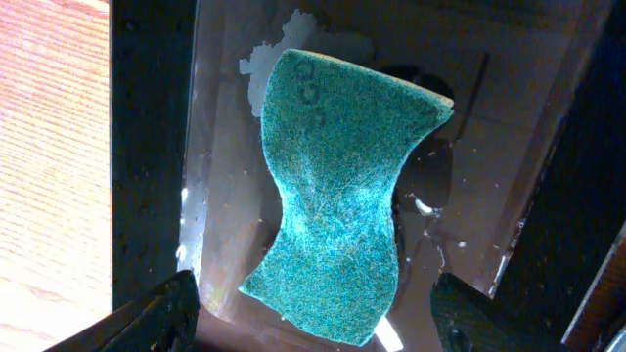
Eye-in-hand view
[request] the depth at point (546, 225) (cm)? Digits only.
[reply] 13.2
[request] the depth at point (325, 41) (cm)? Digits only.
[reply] 14.2
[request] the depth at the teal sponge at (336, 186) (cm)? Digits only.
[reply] 12.4
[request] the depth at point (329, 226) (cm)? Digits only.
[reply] 13.0
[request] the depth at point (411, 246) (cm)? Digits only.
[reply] 15.8
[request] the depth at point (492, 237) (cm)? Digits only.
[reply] 14.8
